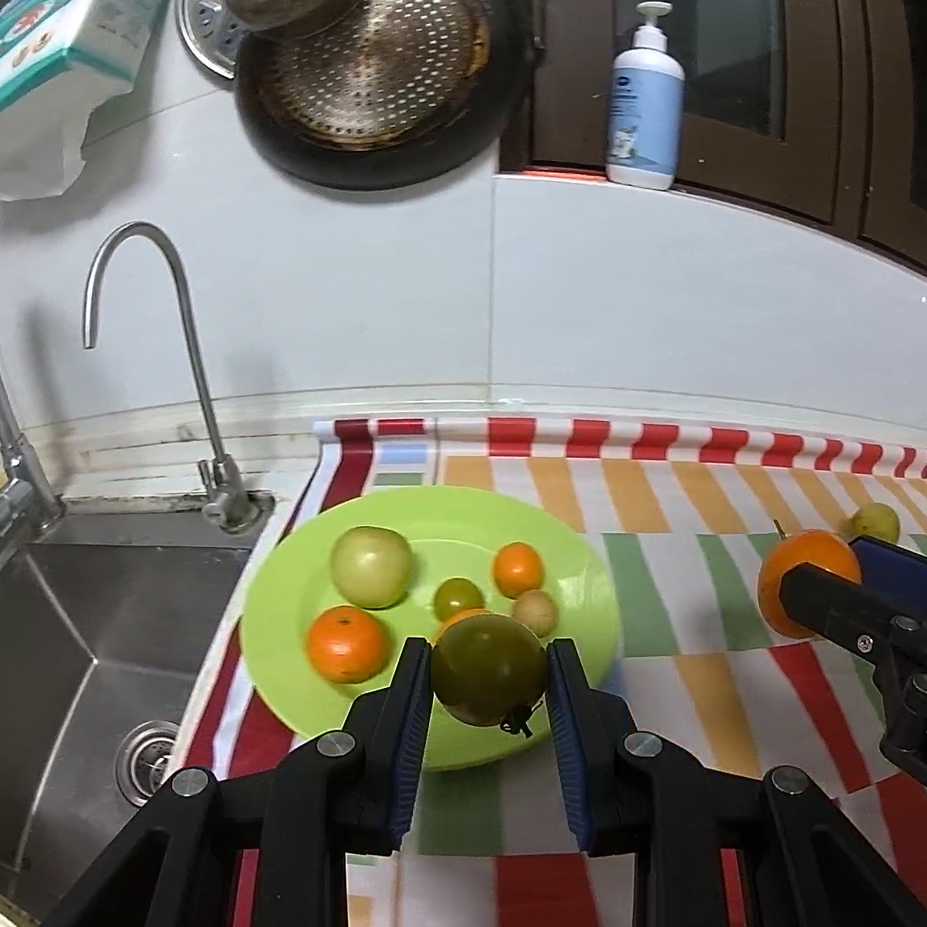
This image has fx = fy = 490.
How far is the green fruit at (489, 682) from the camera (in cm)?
11.7
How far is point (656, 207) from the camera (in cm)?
32.4
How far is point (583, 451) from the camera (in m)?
0.443
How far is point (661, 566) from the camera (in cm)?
33.3
